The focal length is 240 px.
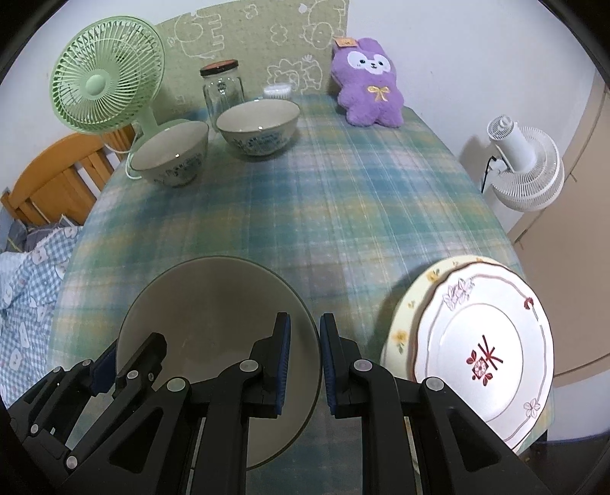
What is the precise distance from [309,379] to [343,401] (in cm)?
4.4

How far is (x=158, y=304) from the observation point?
0.433 ft

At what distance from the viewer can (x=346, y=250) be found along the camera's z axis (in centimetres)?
24.4

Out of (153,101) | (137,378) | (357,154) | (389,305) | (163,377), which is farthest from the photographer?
(153,101)

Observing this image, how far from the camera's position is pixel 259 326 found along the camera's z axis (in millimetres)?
147

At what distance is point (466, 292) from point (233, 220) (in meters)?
0.259

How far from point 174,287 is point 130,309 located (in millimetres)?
35

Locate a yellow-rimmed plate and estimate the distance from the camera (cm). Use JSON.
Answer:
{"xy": [404, 328], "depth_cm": 15.8}

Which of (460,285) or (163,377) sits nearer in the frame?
(163,377)

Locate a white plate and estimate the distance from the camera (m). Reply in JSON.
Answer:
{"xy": [484, 354], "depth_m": 0.152}

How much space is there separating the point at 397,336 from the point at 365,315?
5.3cm

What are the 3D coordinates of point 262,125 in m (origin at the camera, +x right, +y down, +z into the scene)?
(-0.065, -0.218, 0.331)

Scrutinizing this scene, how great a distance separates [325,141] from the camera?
354mm

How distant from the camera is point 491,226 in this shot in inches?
10.22

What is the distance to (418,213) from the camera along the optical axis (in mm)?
270

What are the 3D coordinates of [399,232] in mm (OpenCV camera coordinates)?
(111, -33, 255)

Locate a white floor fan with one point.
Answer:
(522,168)

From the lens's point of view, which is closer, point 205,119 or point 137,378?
point 137,378

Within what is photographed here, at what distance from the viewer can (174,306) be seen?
13.9cm

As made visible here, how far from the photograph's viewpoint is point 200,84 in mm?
391
